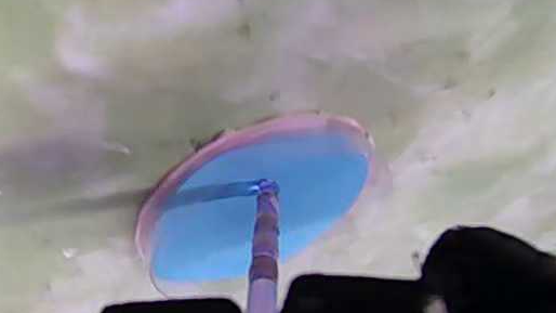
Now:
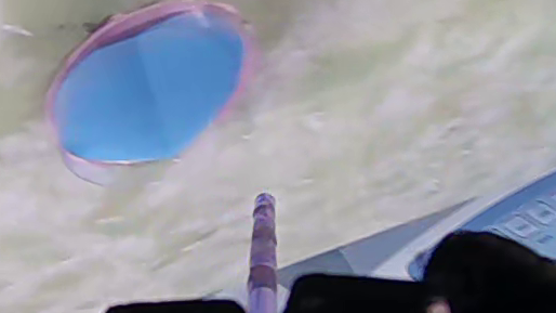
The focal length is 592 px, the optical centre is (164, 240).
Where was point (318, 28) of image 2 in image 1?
[446, 140]
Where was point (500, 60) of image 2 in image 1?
out of view
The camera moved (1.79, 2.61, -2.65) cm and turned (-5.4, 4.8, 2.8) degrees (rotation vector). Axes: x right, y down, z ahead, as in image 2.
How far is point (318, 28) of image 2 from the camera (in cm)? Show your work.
Same point in image 1: (446, 140)
Lens distortion: small
Without the rotation = (446, 140) rotated by (5.4, -4.8, -2.8) degrees = (386, 74)
Disparity in x = 386 - 318 = 68 px
Pixels from centre = 386 - 164 = 222 px
Depth = (focal length × move right - pixels from centre × move ahead) / disparity = (592 × 1.79 - 222 × (-2.65)) / 68 = (1059.68 - (-588.3)) / 68 = 1647.98 / 68 = 24.2 cm
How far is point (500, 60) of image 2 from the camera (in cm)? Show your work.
Same point in image 1: out of view, so can't triangulate
Depth ≈ 33.2 cm
